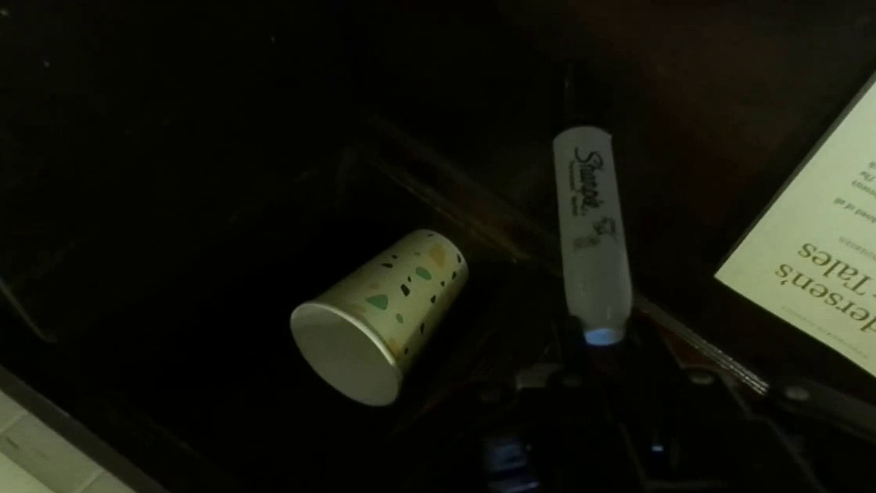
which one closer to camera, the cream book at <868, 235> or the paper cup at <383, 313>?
The cream book.
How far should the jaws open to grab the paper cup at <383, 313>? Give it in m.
0.069 metres.
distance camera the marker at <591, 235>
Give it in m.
0.172 metres.
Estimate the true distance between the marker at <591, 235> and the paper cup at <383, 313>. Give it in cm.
20.9 centimetres.
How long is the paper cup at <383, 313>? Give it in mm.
126 millimetres.
